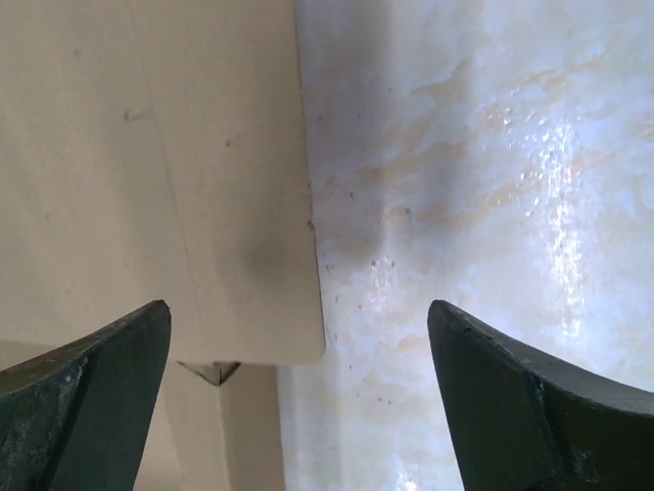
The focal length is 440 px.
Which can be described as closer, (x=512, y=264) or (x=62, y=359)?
(x=62, y=359)

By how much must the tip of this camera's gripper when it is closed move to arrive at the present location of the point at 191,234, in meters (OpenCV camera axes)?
(-0.047, -0.026, 0.033)

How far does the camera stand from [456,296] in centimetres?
22.5

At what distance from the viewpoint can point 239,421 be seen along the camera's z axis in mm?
221

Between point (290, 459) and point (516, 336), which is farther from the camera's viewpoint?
point (290, 459)

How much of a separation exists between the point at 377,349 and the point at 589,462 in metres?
0.180

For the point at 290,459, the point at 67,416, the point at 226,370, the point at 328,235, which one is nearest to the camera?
the point at 67,416

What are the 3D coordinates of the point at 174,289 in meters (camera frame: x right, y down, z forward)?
(-0.067, 0.020, 0.192)

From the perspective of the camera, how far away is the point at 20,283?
219 millimetres

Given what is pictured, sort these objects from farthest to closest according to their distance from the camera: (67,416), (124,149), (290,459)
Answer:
(290,459) → (124,149) → (67,416)

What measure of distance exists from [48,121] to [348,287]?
16.3 cm

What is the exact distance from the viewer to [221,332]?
0.190 metres

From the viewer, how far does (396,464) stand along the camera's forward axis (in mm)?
259

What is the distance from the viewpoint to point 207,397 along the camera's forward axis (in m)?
0.206

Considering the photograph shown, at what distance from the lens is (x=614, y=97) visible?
18.6 cm

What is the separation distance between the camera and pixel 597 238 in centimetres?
20.2

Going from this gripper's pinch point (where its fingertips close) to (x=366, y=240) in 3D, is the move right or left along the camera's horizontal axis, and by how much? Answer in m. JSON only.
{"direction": "right", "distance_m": 0.030}

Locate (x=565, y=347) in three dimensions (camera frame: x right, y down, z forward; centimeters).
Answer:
(11.6, 5.0, 21.7)

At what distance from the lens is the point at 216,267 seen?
0.598 feet

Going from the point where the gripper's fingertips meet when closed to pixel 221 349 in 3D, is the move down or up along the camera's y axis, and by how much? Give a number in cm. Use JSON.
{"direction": "down", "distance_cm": 2.4}

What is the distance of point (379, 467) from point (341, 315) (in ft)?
0.323

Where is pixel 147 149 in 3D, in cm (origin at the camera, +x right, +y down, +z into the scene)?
(-7.3, -3.9, 17.7)

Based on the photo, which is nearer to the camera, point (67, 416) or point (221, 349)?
point (67, 416)

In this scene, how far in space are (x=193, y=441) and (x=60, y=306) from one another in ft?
0.314

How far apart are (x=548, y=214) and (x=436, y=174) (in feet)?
0.174

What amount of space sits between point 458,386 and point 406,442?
15.3 cm

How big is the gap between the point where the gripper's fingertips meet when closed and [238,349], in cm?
5.6
